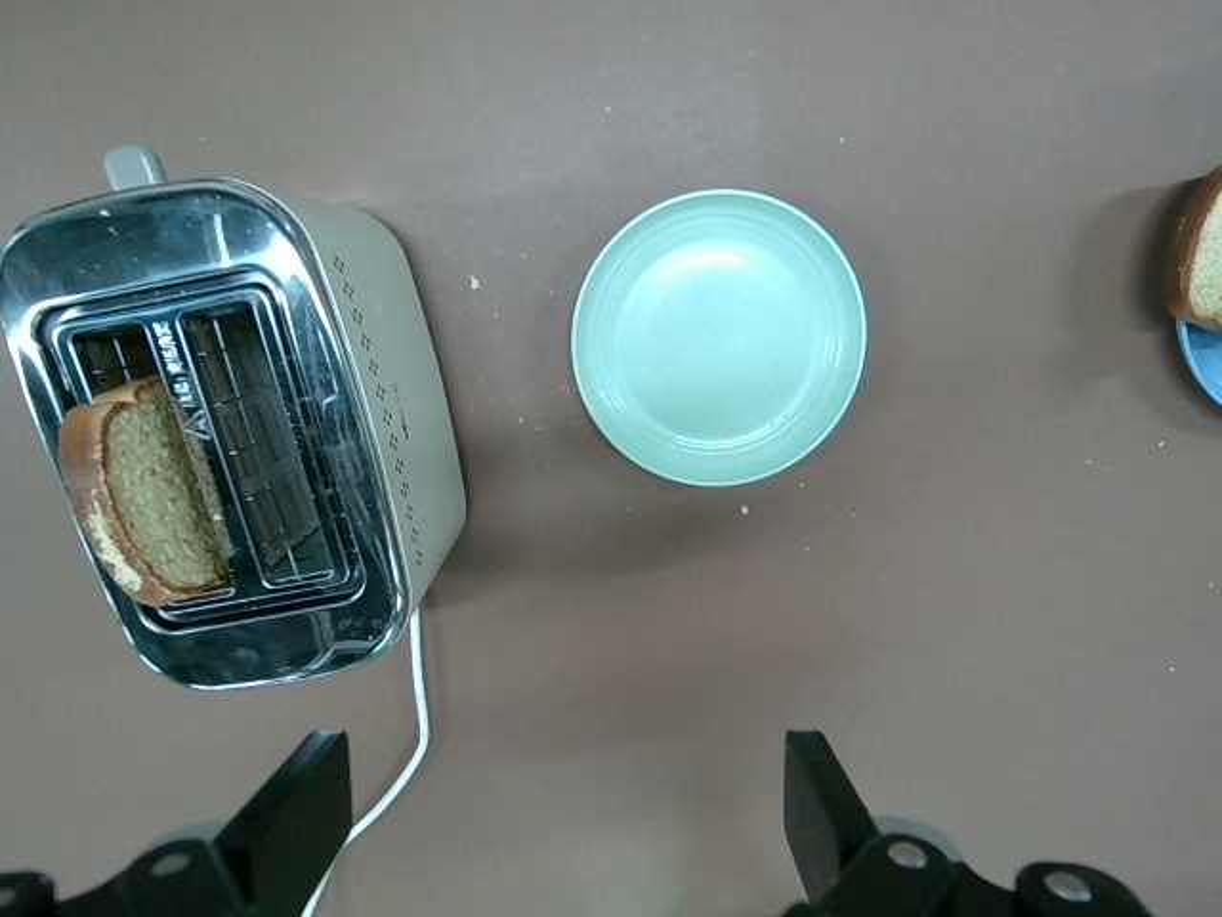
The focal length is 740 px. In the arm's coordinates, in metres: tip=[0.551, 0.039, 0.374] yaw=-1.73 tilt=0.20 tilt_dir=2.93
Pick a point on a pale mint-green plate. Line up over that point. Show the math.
Pale mint-green plate: at (718, 319)
Going straight down, the gripper lands at: (606, 407)
Error right in the image ~ 0.079 m
Error up in the image ~ 0.058 m
Image right, in the arm's axes = (cos(yaw), sin(yaw)) = (cos(-1.73), sin(-1.73)) = (-0.159, -0.987)
Image up, in the arm's axes = (-sin(yaw), cos(yaw)) = (0.987, -0.159)
Move = error right * image right + error up * image up = 0.079 * (-0.159, -0.987) + 0.058 * (0.987, -0.159) = (0.045, -0.087) m
Target = tip + move = (0.551, 0.039) + (0.045, -0.087) = (0.596, -0.048) m
Length of the move = sqrt(0.045**2 + (-0.087)**2) = 0.098 m
Lined up to begin with (within 0.02 m)? 0.098 >= 0.02, so no
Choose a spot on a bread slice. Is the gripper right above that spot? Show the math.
Bread slice: at (142, 488)
Going straight down, the gripper lands at: (606, 407)
Error right in the image ~ -0.212 m
Error up in the image ~ 0.006 m, ignoring height (the point only appears below the landing spot because of the viewpoint)
Image right, in the arm's axes = (cos(yaw), sin(yaw)) = (cos(-1.73), sin(-1.73)) = (-0.159, -0.987)
Image up, in the arm's axes = (-sin(yaw), cos(yaw)) = (0.987, -0.159)
Move = error right * image right + error up * image up = -0.212 * (-0.159, -0.987) + 0.006 * (0.987, -0.159) = (0.040, 0.208) m
Target = tip + move = (0.551, 0.039) + (0.040, 0.208) = (0.591, 0.247) m
Length of the move = sqrt(0.040**2 + 0.208**2) = 0.212 m
Lined up (within 0.02 m)? 0.212 >= 0.02, so no
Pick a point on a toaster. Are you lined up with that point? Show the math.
Toaster: at (273, 310)
Going straight down, the gripper lands at: (606, 407)
Error right in the image ~ -0.148 m
Error up in the image ~ 0.083 m
Image right, in the arm's axes = (cos(yaw), sin(yaw)) = (cos(-1.73), sin(-1.73)) = (-0.159, -0.987)
Image up, in the arm's axes = (-sin(yaw), cos(yaw)) = (0.987, -0.159)
Move = error right * image right + error up * image up = -0.148 * (-0.159, -0.987) + 0.083 * (0.987, -0.159) = (0.105, 0.133) m
Target = tip + move = (0.551, 0.039) + (0.105, 0.133) = (0.656, 0.172) m
Length of the move = sqrt(0.105**2 + 0.133**2) = 0.169 m
Lined up (within 0.02 m)? 0.169 >= 0.02, so no
